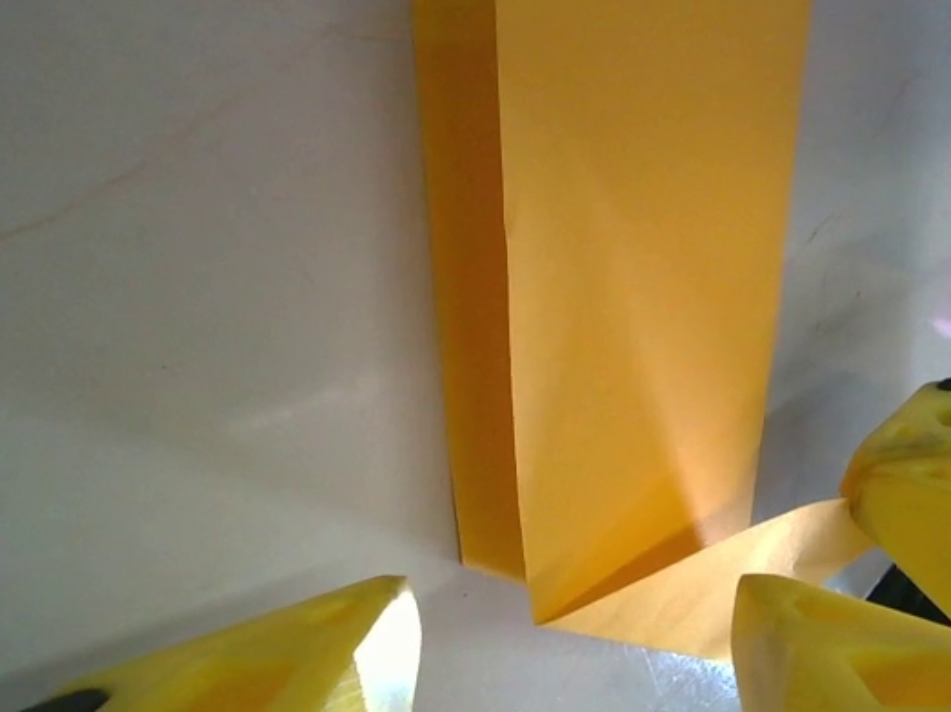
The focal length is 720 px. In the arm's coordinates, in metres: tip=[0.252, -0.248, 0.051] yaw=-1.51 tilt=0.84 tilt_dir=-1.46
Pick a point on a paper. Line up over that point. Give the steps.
Paper: at (608, 106)
Going straight down, the gripper lands at: (409, 504)
Offset right in the image: about 0.036 m
Offset up in the image: about 0.059 m
Image right, in the arm's axes = (cos(yaw), sin(yaw)) = (cos(-1.51), sin(-1.51)) = (0.061, -0.998)
Image up, in the arm's axes = (-sin(yaw), cos(yaw)) = (0.998, 0.061)
Move = offset right * image right + offset up * image up = 0.036 * (0.061, -0.998) + 0.059 * (0.998, 0.061) = (0.061, -0.032) m
Target = tip + move = (0.252, -0.248) + (0.061, -0.032) = (0.313, -0.280) m
Length of the move = sqrt(0.061^2 + (-0.032)^2) = 0.069 m
Lined up already (within 0.02 m)? 0.069 >= 0.02, so no
